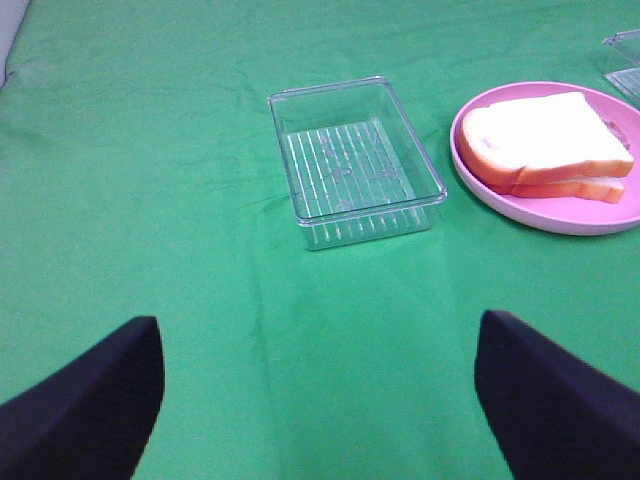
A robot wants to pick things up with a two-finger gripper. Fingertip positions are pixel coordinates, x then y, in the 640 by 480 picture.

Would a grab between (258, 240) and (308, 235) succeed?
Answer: No

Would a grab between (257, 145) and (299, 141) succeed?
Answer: Yes

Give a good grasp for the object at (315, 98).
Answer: [[385, 151], [427, 146]]

